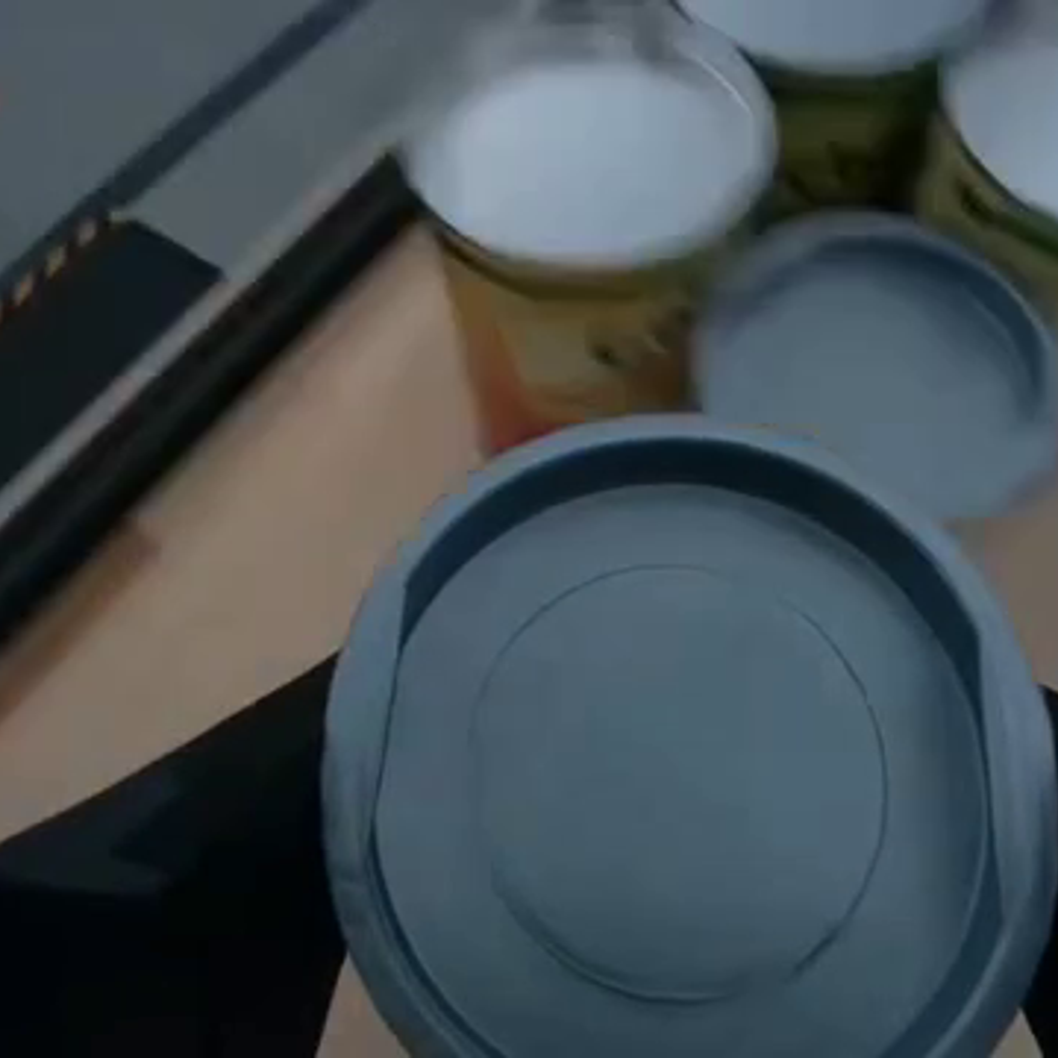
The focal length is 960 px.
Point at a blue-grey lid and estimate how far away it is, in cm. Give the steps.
Pixel: (692, 762)
Edge pixels: (327, 739), (1047, 734)
Apparent span = sqrt((1047 - 327)**2 + (739 - 734)**2) = 720 px
Real span ~ 6.3 cm
Depth = focal length * real span / apparent span = 960 * 6.3 / 720 = 8.4 cm
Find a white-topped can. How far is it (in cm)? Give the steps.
Pixel: (589, 160)
Edge pixels: (444, 256), (771, 160)
Apparent span = sqrt((771 - 444)**2 + (256 - 160)**2) = 341 px
Real span ~ 6.1 cm
Depth = focal length * real span / apparent span = 960 * 6.1 / 341 = 17.2 cm
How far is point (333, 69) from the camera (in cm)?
146.3
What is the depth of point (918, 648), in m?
0.091
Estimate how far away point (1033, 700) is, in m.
0.084
